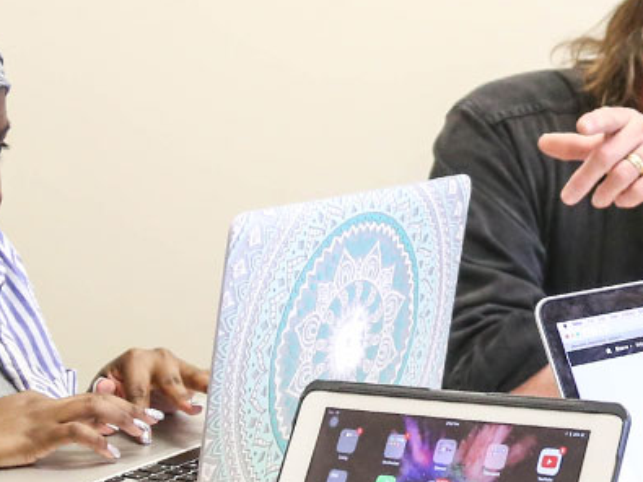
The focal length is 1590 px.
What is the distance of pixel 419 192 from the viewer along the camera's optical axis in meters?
1.30

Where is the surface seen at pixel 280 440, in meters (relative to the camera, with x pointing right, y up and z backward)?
(-0.03, -0.15, -1.25)

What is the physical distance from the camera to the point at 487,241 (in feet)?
6.78

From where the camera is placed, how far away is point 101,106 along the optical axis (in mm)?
2835

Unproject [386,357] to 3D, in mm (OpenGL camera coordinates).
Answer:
(54, -95, -1319)

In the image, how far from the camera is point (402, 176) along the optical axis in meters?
2.81

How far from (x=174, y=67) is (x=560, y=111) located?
840 mm

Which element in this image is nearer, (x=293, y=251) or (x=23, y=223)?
(x=293, y=251)

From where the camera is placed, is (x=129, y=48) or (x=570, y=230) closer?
(x=570, y=230)

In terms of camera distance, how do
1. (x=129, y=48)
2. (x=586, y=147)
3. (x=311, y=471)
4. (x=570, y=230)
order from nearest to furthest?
(x=311, y=471)
(x=586, y=147)
(x=570, y=230)
(x=129, y=48)

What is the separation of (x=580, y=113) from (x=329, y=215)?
1061 mm

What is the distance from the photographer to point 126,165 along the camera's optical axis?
9.34ft

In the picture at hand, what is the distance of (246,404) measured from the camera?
4.02 ft

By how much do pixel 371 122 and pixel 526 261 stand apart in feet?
2.56

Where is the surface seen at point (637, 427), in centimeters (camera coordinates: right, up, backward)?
(23, -14, -115)

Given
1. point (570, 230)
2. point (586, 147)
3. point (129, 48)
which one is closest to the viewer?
point (586, 147)

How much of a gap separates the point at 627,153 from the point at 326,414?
2.33 ft

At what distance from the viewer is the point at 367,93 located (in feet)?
9.16

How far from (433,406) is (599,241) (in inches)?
44.9

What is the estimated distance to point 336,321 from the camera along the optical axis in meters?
1.26

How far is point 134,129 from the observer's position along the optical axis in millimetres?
2836

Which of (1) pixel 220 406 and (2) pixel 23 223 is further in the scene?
(2) pixel 23 223

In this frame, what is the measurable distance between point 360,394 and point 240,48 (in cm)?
176
